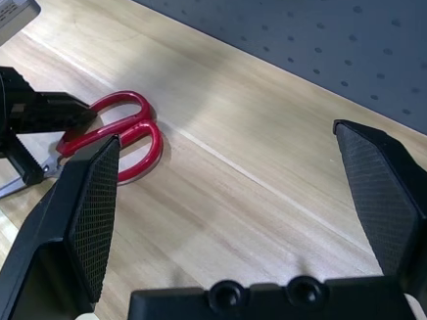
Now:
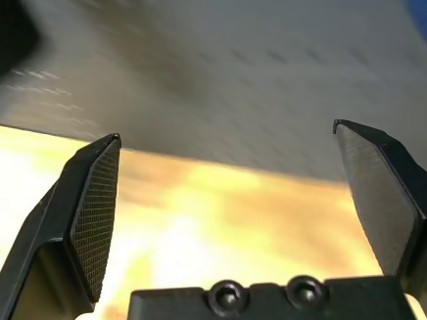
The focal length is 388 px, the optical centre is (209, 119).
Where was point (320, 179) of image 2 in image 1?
[390, 106]
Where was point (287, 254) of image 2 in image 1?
[331, 168]
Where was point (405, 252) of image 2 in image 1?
on the gripper
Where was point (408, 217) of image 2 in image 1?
on the gripper
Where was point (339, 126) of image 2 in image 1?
on the gripper
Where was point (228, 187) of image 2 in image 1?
[284, 85]
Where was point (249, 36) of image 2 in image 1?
out of view
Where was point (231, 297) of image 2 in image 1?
on the gripper
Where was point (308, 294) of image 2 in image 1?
on the gripper
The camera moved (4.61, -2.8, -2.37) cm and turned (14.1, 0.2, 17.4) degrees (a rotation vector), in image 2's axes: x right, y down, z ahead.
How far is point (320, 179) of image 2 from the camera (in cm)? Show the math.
Match in image 1: (390, 106)
Lens distortion: small
Corrected for the turn = (390, 106) rotated by (-14.1, -0.2, -17.4) degrees = (391, 147)
Shift in x = 391 - 320 = 71 px
Pixels from centre = 391 - 209 = 182 px
Depth = (focal length · move right - pixels from centre · move ahead) / shift = (388 · 4.61 - 182 · (-2.37)) / 71 = (1788.68 - (-431.34)) / 71 = 2220.02 / 71 = 31.3 cm
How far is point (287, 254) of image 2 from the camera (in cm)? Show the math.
Match in image 1: (331, 168)
Lens distortion: small
Corrected for the turn = (331, 168) rotated by (-14.1, -0.2, -17.4) degrees = (360, 227)
Shift in x = 360 - 287 = 73 px
Pixels from centre = 360 - 209 = 151 px
Depth = (focal length · move right - pixels from centre · move ahead) / shift = (388 · 4.61 - 151 · (-2.37)) / 73 = (1788.68 - (-357.87)) / 73 = 2146.55 / 73 = 29.4 cm
